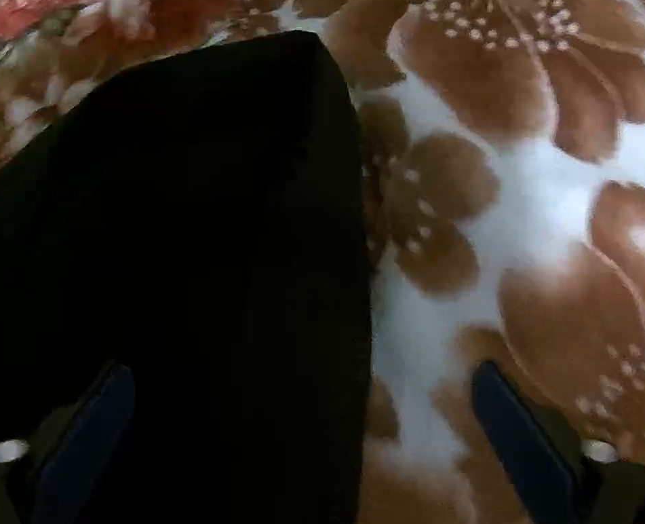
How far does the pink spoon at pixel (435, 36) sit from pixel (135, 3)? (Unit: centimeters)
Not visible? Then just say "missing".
missing
Tell me how far into the scene the floral cloth at pixel (580, 189) sits, measured from the camera. (Unit: centimeters)
Not visible? Then just say "missing".
14.8
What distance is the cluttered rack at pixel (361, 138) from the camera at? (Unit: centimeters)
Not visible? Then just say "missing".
missing
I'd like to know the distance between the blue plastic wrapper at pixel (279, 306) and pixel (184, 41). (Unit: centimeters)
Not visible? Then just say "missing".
missing
